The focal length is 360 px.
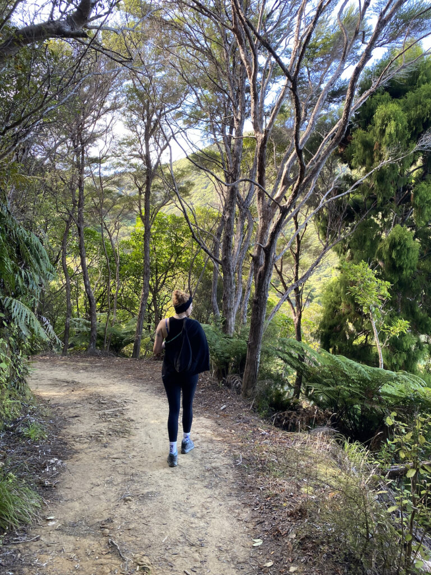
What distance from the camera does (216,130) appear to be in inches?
344

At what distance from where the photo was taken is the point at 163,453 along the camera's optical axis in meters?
3.84

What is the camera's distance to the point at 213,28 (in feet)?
25.0

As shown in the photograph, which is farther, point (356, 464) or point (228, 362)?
point (228, 362)

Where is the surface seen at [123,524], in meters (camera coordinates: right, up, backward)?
(-0.68, -1.75, -2.65)

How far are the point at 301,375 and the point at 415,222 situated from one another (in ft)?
25.2

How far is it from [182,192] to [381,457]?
13.9 metres

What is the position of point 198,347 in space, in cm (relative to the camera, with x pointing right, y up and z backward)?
(-17, -62, -370)

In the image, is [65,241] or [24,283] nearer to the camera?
[24,283]

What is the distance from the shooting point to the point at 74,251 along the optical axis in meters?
15.7

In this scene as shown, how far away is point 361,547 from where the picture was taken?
2.14m

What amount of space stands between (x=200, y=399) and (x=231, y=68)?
22.7 ft

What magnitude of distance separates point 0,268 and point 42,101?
1.91m

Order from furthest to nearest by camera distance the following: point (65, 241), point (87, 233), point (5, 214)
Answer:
point (87, 233) > point (65, 241) > point (5, 214)

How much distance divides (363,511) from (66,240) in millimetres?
13476

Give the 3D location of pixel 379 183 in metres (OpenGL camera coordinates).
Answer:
(5.16, 3.26, -11.31)

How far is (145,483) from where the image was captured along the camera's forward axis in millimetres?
3221

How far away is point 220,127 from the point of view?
9242mm

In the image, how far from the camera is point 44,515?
8.78 ft

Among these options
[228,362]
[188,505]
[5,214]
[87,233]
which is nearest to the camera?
[188,505]

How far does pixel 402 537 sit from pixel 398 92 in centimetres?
1364

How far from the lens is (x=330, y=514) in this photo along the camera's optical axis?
8.20ft

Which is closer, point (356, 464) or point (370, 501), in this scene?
point (370, 501)
